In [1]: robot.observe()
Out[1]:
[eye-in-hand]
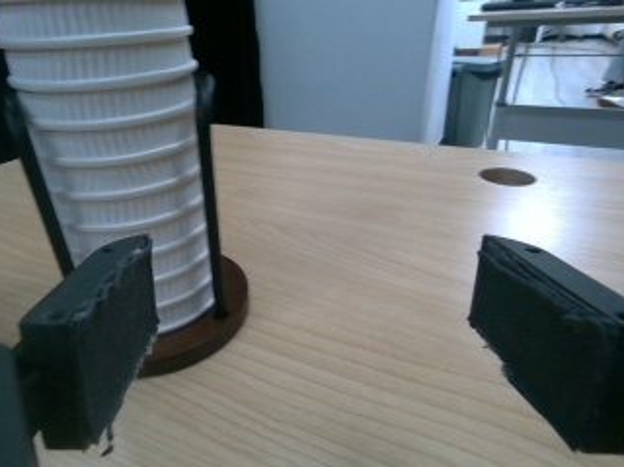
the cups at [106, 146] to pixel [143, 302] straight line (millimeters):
100
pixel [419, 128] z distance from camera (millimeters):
1788
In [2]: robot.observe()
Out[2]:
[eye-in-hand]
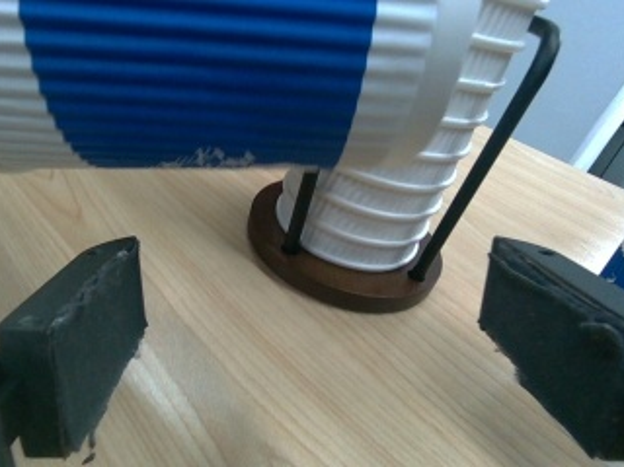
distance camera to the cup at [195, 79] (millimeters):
70
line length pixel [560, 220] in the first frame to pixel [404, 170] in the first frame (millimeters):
153
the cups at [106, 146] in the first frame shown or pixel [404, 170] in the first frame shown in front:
cups at [106, 146] in the first frame shown
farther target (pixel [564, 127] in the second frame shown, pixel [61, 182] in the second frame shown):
pixel [564, 127] in the second frame shown
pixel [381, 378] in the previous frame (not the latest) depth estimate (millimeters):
202
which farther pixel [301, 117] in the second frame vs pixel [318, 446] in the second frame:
pixel [318, 446] in the second frame
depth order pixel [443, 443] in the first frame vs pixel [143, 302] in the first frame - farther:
pixel [443, 443] in the first frame
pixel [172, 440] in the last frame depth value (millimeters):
127
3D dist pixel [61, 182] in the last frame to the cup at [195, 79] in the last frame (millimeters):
185
